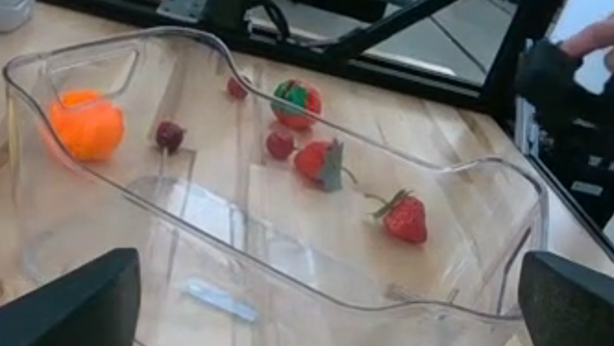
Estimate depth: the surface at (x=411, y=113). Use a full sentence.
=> The range from the camera to the surface at (x=411, y=113) is 66 cm.
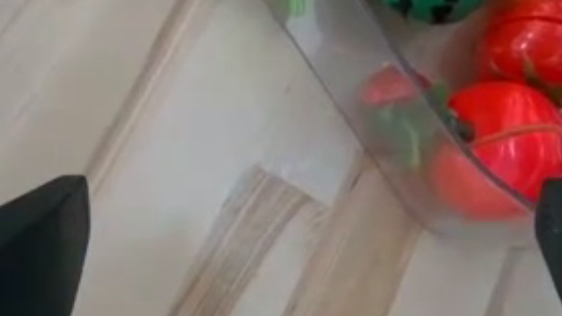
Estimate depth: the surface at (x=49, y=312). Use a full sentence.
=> The range from the camera to the surface at (x=49, y=312) is 9 cm.
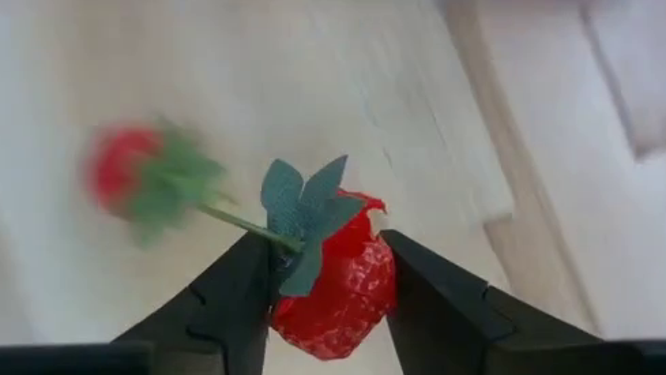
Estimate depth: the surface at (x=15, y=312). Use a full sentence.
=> The range from the camera to the surface at (x=15, y=312) is 15 cm.
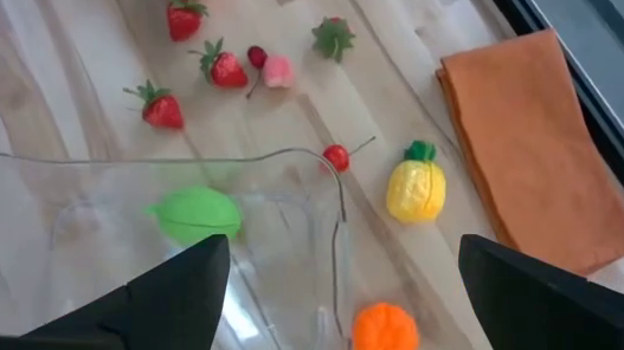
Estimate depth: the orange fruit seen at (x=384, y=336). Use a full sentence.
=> The range from the camera to the orange fruit seen at (x=384, y=336) is 29 cm.
